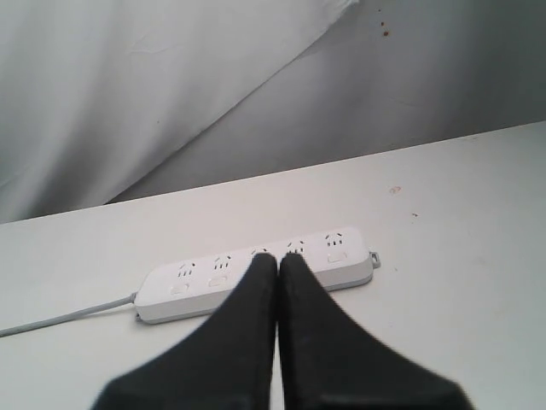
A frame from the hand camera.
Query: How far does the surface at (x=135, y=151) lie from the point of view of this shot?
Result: approx. 932 mm
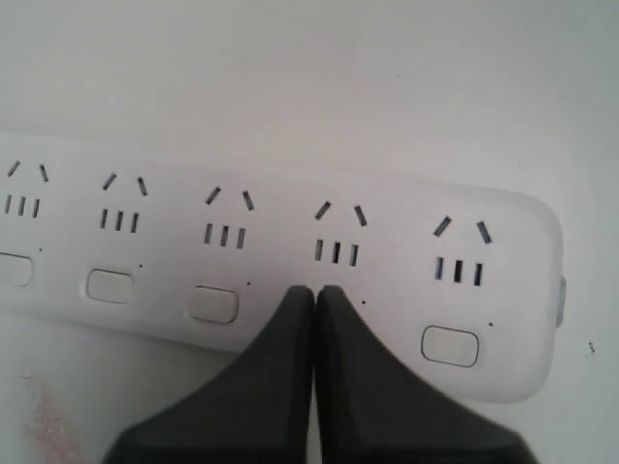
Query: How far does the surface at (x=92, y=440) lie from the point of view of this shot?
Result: approx. 189 mm
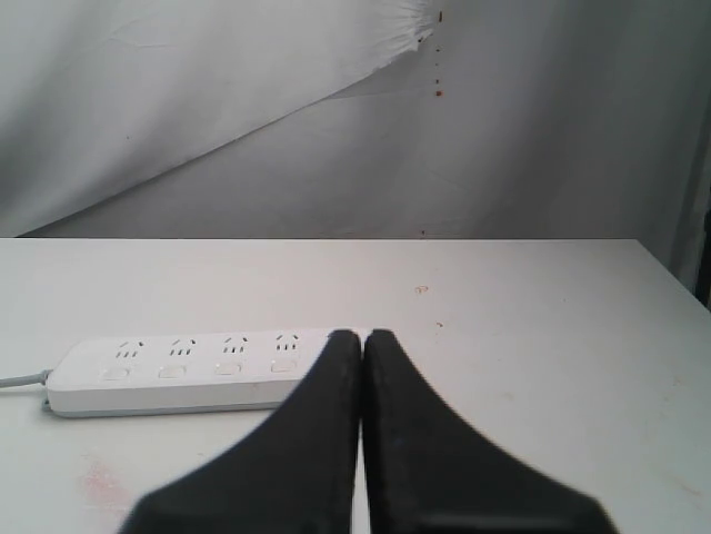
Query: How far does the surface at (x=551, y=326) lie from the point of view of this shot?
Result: approx. 496 mm
